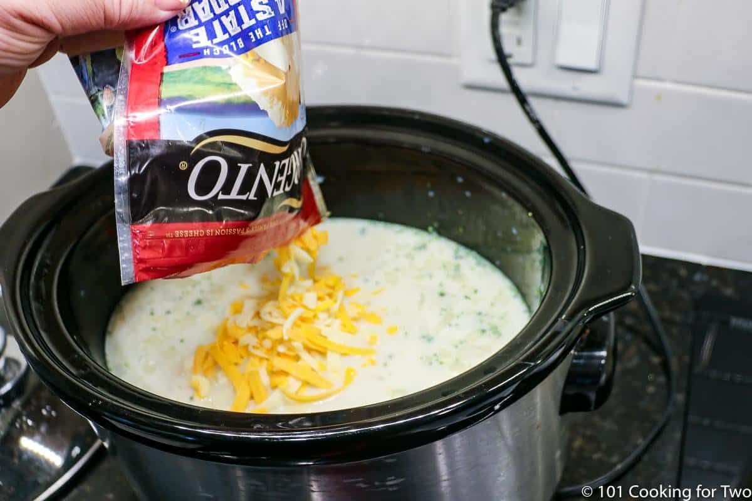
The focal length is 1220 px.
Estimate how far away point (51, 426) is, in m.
0.884
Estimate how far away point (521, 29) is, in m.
0.887
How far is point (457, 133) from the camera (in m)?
0.850
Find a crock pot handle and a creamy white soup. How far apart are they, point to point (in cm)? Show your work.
Crock pot handle: pixel (605, 263), depth ≈ 71.4 cm
Creamy white soup: pixel (319, 324), depth ≈ 82.5 cm
Offset across the image ≈ 17.7 cm
Depth offset = 82.5 - 71.4 = 11.1 cm
Distance = √(offset across the image² + depth offset²) = √(17.7² + 11.1²) = 20.9 cm
